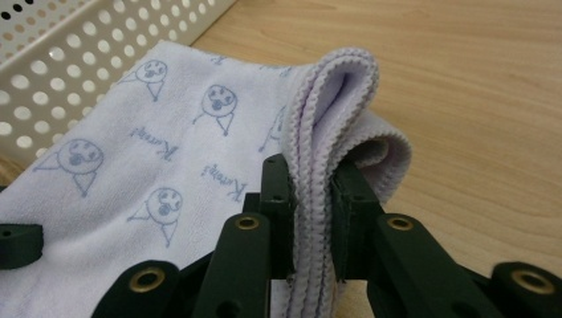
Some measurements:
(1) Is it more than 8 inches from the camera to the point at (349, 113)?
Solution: No
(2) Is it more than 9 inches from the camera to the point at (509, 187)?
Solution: No
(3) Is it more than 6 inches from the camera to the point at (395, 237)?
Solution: No
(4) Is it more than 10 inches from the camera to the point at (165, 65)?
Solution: No
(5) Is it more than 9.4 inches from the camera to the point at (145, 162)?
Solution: No
